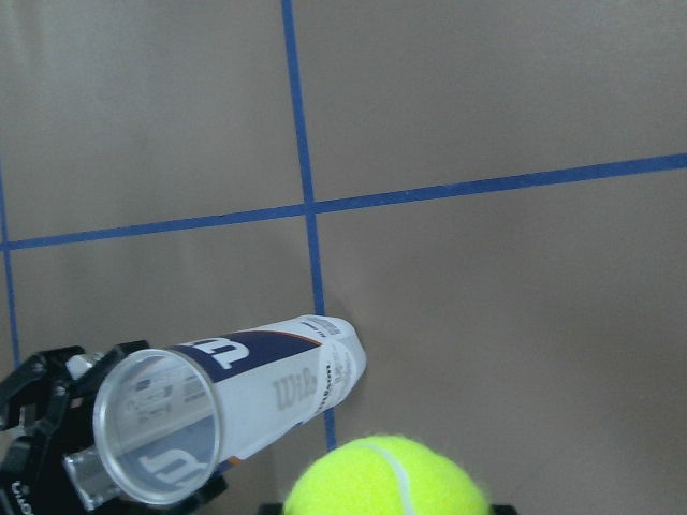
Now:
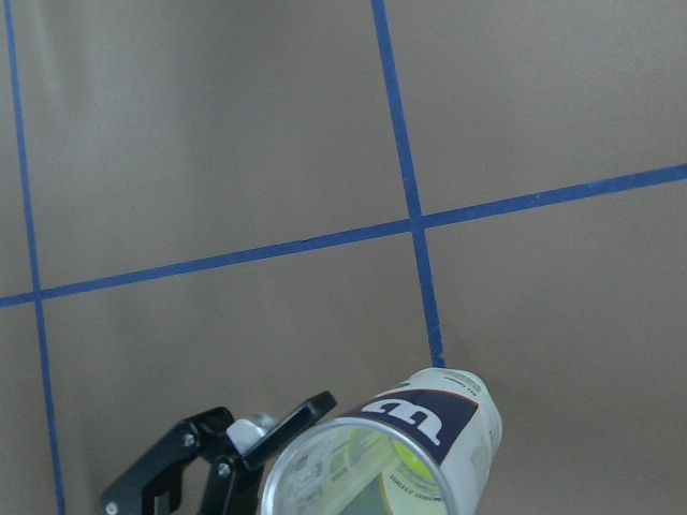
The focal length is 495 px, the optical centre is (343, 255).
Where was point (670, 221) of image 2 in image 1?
[510, 223]
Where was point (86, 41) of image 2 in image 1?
[45, 19]
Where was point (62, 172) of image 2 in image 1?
[25, 138]
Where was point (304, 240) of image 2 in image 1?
[219, 216]
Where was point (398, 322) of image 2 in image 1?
[290, 292]
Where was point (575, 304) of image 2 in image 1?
[429, 288]
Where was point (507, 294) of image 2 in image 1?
[376, 275]
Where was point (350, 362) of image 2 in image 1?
[251, 322]
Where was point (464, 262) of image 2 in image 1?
[345, 245]
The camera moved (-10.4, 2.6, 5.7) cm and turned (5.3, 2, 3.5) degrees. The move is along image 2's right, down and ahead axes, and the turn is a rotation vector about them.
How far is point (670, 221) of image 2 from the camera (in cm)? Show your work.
Match in image 1: (510, 223)
Lens distortion: small
Corrected for the turn = (510, 223) rotated by (-5.3, -2, -3.5) degrees = (490, 259)
Shift in x = 490 - 670 = -180 px
Pixels from centre = 490 - 343 = 147 px
Depth = (focal length × move right - pixels from centre × move ahead) / shift = (495 × (-10.4) - 147 × 5.7) / (-180) = (-5148 - 837.9) / (-180) = -5985.9 / (-180) = 33.3 cm
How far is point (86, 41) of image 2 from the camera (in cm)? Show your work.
Match in image 1: (45, 19)
Lens distortion: small
Corrected for the turn = (45, 19) rotated by (-5.3, -2, -3.5) degrees = (20, 87)
Shift in x = 20 - 86 = -66 px
Pixels from centre = 20 - 343 = -323 px
Depth = (focal length × move right - pixels from centre × move ahead) / shift = (495 × (-10.4) - (-323) × 5.7) / (-66) = (-5148 - (-1841.1)) / (-66) = -3306.9 / (-66) = 50.1 cm
